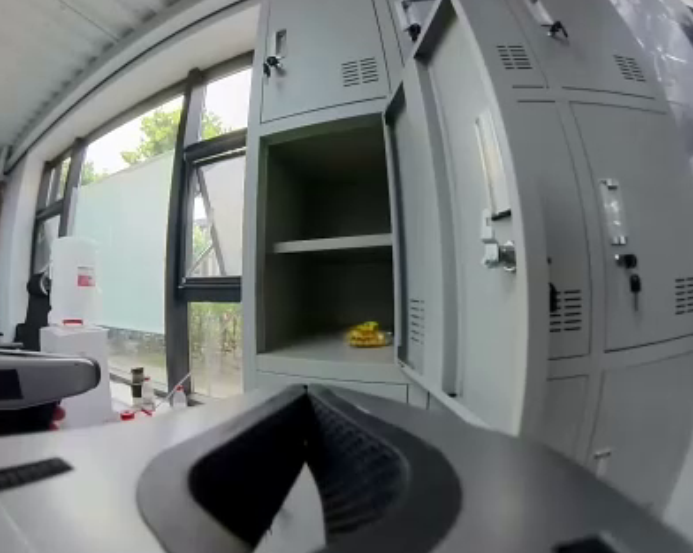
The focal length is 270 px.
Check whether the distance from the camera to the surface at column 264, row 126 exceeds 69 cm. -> no
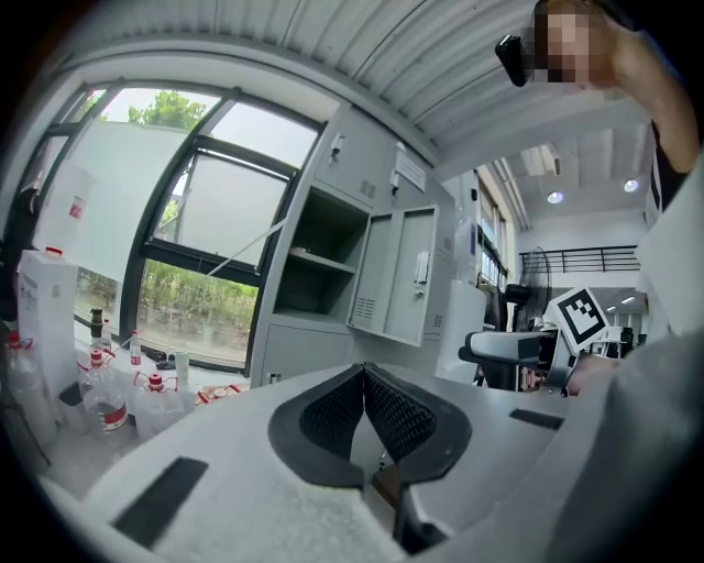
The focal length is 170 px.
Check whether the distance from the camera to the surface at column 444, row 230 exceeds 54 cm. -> yes
